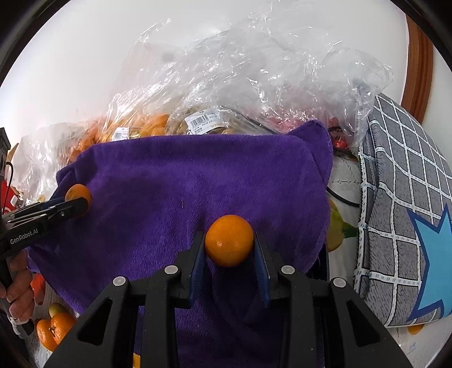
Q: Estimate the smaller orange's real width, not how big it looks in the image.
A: Close to 3.4 cm.
